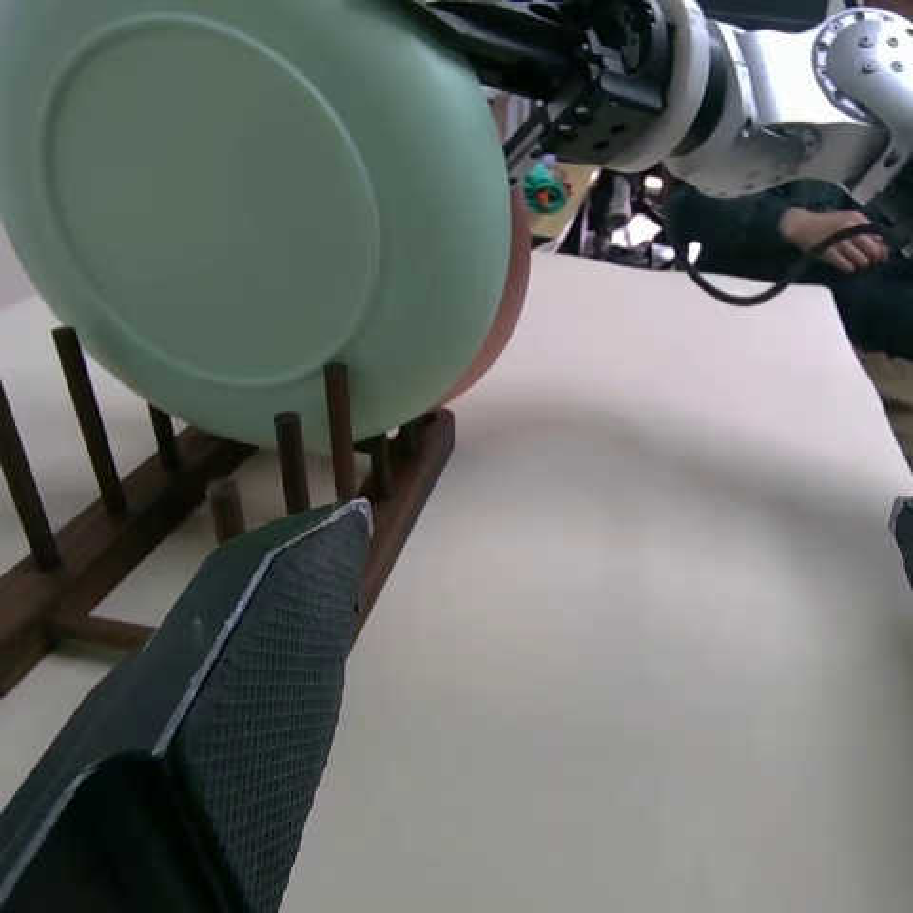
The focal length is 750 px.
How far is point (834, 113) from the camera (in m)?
0.307
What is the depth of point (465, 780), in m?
0.235
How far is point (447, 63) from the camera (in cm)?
22.9
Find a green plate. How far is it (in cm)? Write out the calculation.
Location: (252, 191)
Edge pixels: (4, 222), (508, 222)
Size in the image = 508 − 4 = 504 px
Physical size ≈ 16.8 cm
Depth = focal length × physical size / size in the image = 750 × 16.8 / 504 = 25.0 cm
